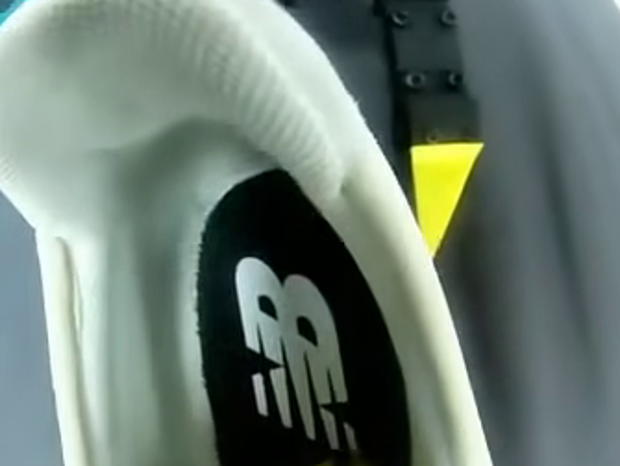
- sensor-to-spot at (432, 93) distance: 9.8 cm
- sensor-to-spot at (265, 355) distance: 11.1 cm
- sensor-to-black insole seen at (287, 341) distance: 11.0 cm
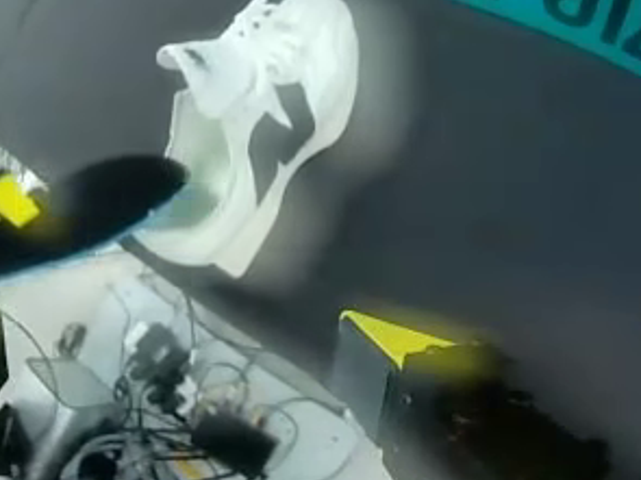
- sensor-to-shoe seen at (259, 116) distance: 34.7 cm
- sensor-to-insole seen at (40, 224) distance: 27.6 cm
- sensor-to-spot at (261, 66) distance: 34.4 cm
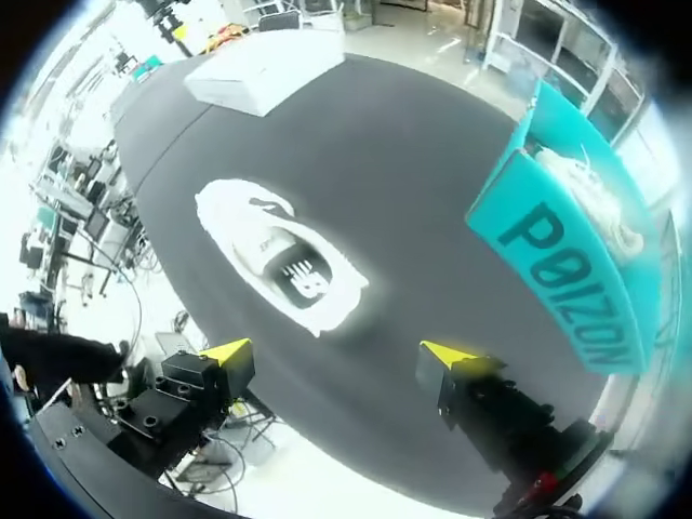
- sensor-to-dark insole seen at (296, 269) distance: 25.5 cm
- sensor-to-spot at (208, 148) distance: 39.7 cm
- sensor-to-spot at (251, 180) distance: 34.9 cm
